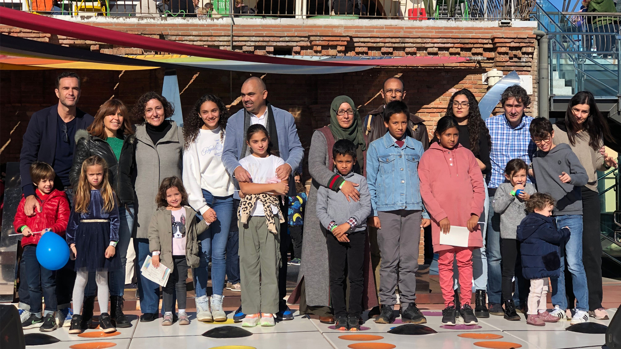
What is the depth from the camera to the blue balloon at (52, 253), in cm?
469.1
